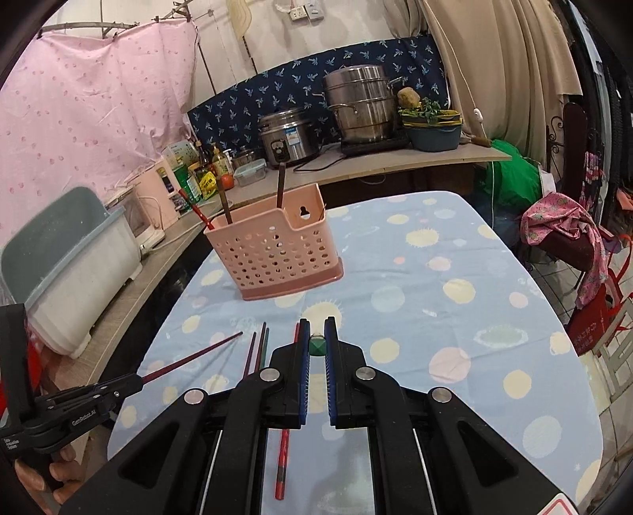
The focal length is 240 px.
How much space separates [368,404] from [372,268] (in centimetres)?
33.1

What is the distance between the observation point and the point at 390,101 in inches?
30.50

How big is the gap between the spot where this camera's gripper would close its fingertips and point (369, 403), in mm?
65

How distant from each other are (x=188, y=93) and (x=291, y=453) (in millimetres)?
1648

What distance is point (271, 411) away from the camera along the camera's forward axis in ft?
0.209

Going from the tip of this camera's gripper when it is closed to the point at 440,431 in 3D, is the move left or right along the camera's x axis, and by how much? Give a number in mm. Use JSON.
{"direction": "right", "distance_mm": 31}

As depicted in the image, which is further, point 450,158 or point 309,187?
point 450,158

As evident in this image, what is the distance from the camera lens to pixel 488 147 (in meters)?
0.704

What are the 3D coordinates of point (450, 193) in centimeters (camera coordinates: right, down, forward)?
(33.1, -18.3, 53.4)

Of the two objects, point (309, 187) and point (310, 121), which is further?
point (310, 121)

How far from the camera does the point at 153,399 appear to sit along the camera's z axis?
0.284 m

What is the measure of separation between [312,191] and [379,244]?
15.8 cm

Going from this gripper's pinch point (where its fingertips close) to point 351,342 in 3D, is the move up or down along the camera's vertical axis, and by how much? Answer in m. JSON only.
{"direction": "down", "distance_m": 0.057}

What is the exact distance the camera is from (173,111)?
95.3 cm

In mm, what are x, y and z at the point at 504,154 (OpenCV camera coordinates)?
(662, -396, 616)

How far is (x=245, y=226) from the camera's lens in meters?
0.334

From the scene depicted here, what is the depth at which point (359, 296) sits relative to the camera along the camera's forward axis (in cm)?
34.8

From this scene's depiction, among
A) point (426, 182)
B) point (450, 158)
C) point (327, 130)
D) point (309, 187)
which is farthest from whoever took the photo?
point (327, 130)

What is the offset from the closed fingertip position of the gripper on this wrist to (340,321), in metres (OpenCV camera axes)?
(0.029, 0.038, 0.194)

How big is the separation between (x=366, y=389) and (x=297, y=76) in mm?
1355

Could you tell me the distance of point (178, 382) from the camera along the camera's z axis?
0.306 metres

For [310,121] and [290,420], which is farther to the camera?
[310,121]

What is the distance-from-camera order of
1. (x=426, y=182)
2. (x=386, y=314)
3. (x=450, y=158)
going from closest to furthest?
(x=386, y=314) < (x=450, y=158) < (x=426, y=182)

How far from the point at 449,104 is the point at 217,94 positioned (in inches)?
50.68

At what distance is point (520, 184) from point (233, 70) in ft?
5.156

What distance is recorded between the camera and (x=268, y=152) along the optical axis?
1.003m

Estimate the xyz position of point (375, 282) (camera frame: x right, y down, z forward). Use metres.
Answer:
(0.086, 0.024, 0.360)
